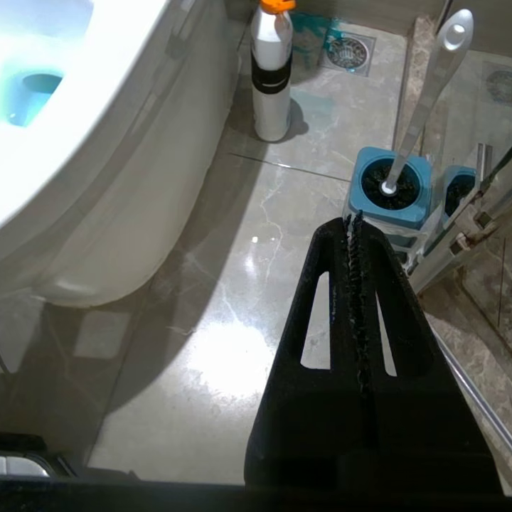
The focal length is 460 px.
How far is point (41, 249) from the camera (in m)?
0.37
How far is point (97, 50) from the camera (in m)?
0.36
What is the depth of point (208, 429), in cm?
64.9
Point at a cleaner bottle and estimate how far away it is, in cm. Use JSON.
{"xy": [273, 27], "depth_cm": 59.8}
